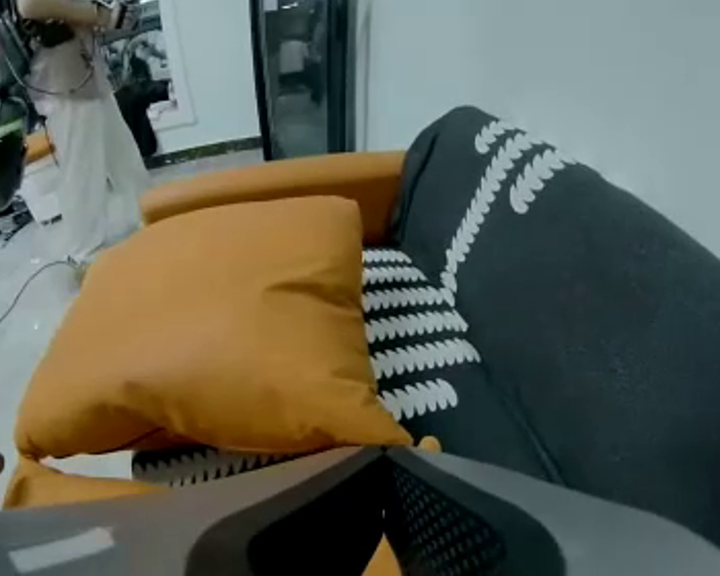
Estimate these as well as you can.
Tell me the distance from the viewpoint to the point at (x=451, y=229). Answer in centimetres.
Approx. 49.8 centimetres
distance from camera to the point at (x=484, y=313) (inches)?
Approx. 17.2 inches
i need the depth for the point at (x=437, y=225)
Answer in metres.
Approx. 0.536 metres
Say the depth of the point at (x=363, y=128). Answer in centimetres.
Approx. 129.1 centimetres
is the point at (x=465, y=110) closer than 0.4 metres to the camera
No
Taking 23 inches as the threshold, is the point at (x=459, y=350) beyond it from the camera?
No
